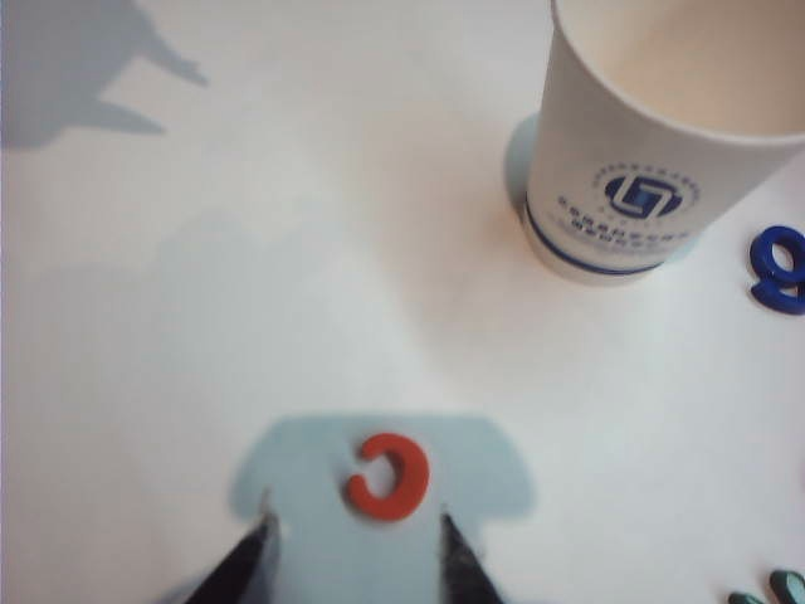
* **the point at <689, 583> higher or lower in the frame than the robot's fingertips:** lower
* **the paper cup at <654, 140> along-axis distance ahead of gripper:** 0.062 meters
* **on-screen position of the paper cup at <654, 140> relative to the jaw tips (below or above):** above
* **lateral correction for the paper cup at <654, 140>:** right
